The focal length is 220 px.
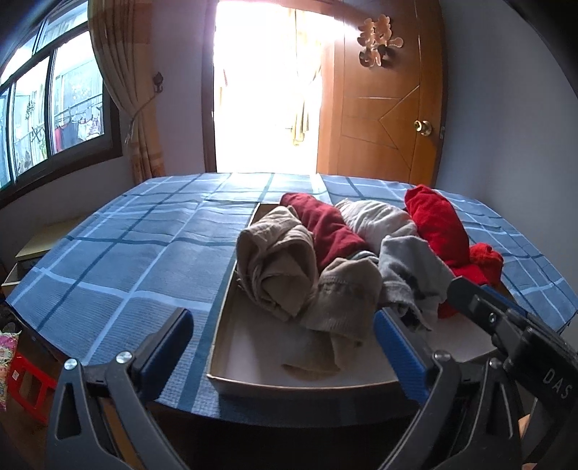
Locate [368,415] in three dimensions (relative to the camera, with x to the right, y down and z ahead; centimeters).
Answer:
(5.6, 10.9, 10.4)

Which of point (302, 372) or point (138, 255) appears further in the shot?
point (138, 255)

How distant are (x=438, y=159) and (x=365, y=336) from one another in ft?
2.850

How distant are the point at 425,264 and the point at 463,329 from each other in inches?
3.32

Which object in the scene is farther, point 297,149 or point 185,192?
point 297,149

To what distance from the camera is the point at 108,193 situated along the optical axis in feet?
3.218

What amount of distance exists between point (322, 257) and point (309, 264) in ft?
0.129

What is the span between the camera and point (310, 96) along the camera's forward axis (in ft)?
6.994

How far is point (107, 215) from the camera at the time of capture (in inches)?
14.04

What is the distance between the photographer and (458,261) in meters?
0.170

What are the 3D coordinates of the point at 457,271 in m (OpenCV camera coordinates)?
(0.167, 0.023, 0.163)

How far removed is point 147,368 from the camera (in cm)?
6.1

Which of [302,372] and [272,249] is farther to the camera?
[272,249]

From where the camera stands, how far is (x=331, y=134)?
1.234m

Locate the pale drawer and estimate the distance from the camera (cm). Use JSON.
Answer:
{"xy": [253, 347], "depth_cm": 15.0}

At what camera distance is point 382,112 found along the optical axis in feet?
2.719

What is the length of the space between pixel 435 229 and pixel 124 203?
58.5 cm

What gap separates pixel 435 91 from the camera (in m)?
0.534
